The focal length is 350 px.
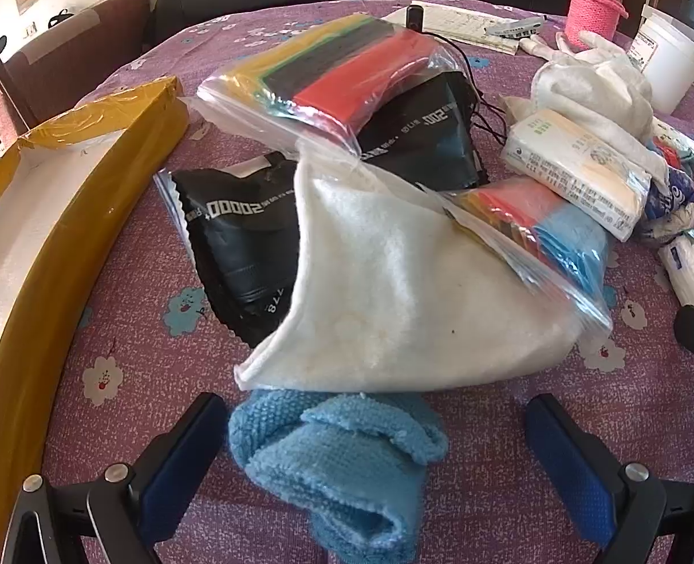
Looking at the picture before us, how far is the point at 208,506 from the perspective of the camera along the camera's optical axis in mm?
91

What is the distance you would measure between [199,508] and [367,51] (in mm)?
170

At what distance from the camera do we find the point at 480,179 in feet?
0.411

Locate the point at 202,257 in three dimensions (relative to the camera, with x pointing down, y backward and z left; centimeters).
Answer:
(-0.7, -9.7, 4.2)

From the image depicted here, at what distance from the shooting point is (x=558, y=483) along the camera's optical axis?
73 mm

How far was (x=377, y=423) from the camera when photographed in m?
0.069

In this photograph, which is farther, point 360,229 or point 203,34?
point 203,34

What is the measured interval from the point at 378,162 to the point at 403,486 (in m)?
0.095

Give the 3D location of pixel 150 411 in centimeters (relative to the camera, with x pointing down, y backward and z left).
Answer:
(4.7, -11.1, 7.5)

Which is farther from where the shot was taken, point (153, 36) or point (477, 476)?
point (153, 36)

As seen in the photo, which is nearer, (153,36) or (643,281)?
(643,281)

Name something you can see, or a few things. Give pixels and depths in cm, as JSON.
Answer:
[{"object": "white fleece", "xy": [407, 297], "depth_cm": 8.5}, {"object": "crumpled blue cloth", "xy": [338, 464], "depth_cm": 6.0}]

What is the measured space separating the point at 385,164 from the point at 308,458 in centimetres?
9.1

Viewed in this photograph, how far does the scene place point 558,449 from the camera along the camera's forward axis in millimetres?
76

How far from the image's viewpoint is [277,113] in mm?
98

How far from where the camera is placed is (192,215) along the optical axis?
0.093 metres

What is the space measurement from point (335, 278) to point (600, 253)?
8.8 centimetres

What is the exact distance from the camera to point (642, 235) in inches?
5.42
